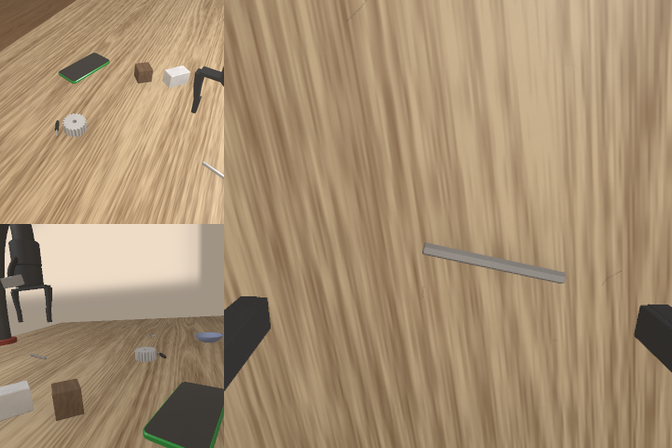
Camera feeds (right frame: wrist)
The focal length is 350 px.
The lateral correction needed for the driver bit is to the right.
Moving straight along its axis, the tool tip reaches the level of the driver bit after 4 inches.
